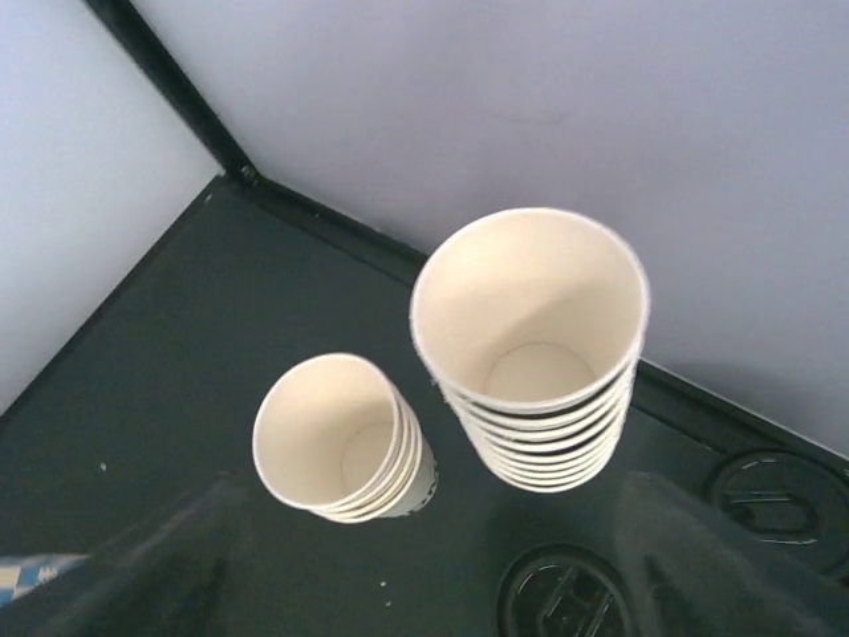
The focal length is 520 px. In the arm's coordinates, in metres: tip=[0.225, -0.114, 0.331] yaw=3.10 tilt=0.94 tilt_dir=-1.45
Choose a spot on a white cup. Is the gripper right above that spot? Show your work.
White cup: pixel (528, 308)
Going straight down, the gripper lands at: (520, 557)
Offset right in the image ≈ 0.019 m
Offset up in the image ≈ 0.114 m
Image right, in the arm's axes = (cos(yaw), sin(yaw)) = (cos(3.10), sin(3.10)) = (-0.999, 0.042)
Image up, in the arm's axes = (-sin(yaw), cos(yaw)) = (-0.042, -0.999)
Move = offset right * image right + offset up * image up = 0.019 * (-0.999, 0.042) + 0.114 * (-0.042, -0.999) = (-0.024, -0.113) m
Target = tip + move = (0.225, -0.114) + (-0.024, -0.113) = (0.201, -0.227) m
Length of the move = sqrt((-0.024)^2 + (-0.113)^2) = 0.116 m
Lined up (within 0.02 m)? 0.116 >= 0.02, so no
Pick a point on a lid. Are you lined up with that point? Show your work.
Lid: pixel (561, 591)
Going straight down, the gripper lands at: (520, 557)
Offset right in the image ≈ 0.023 m
Offset up in the image ≈ -0.018 m
Image right, in the arm's axes = (cos(yaw), sin(yaw)) = (cos(3.10), sin(3.10)) = (-0.999, 0.042)
Image up, in the arm's axes = (-sin(yaw), cos(yaw)) = (-0.042, -0.999)
Move = offset right * image right + offset up * image up = 0.023 * (-0.999, 0.042) + (-0.018) * (-0.042, -0.999) = (-0.022, 0.019) m
Target = tip + move = (0.225, -0.114) + (-0.022, 0.019) = (0.203, -0.095) m
Length of the move = sqrt((-0.022)^2 + 0.019^2) = 0.029 m
Lined up (within 0.02 m)? 0.029 >= 0.02, so no
